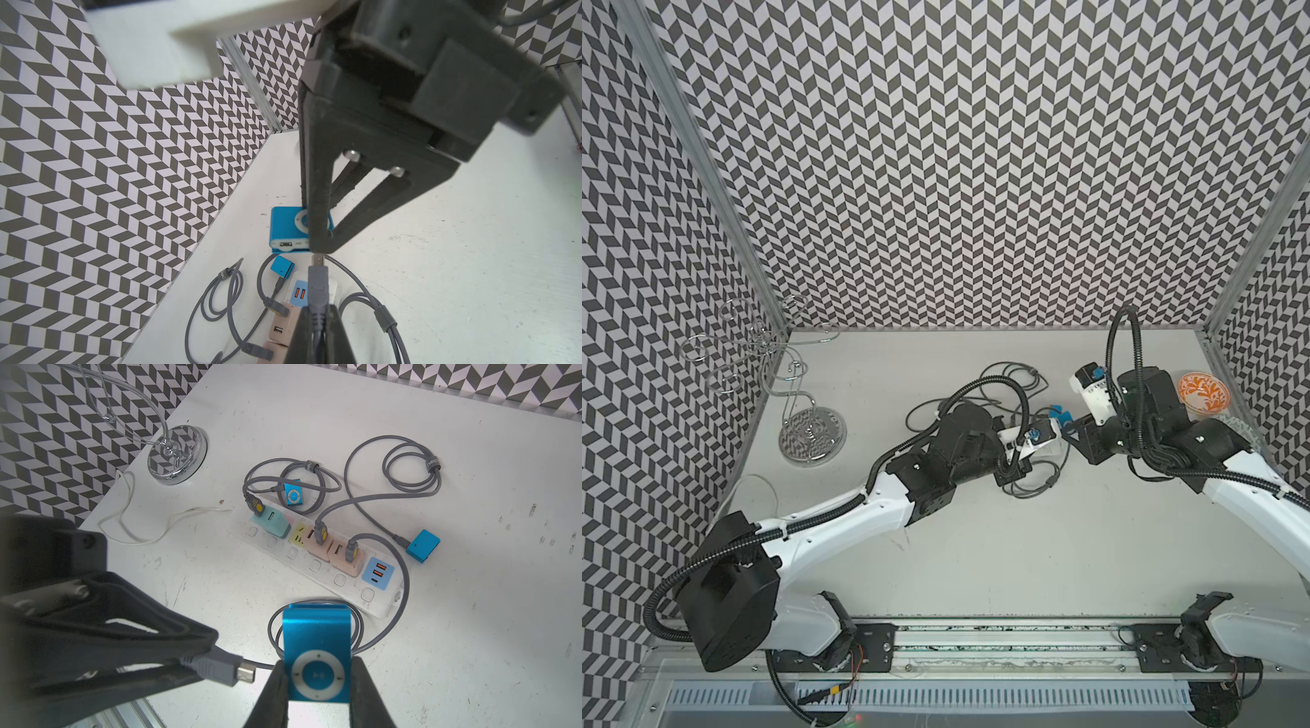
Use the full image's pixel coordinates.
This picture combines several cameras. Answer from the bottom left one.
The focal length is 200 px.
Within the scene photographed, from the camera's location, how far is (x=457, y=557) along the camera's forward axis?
279 millimetres

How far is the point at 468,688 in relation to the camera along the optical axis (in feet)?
0.74

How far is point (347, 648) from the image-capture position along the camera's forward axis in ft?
0.28

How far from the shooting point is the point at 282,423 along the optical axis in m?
0.47

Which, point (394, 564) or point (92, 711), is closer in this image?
point (92, 711)

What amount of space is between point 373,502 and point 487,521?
0.17 meters

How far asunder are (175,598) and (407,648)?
38.7 centimetres

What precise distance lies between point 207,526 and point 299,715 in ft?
1.12

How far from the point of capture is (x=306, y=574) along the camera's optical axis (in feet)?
1.02

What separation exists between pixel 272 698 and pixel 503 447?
48.8 cm

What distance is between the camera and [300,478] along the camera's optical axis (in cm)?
40.5

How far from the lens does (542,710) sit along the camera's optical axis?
0.20m

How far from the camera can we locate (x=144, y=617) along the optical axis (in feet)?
0.37

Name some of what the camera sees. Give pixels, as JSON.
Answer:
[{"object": "cable plug", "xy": [234, 673]}]

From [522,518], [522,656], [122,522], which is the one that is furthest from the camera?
[122,522]

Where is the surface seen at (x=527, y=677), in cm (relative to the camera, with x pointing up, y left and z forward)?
(-14.4, -27.8, 21.5)

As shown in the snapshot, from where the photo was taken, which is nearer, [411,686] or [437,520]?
[411,686]

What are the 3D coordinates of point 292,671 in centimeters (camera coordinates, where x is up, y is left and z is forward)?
(-5.2, -0.1, 8.8)
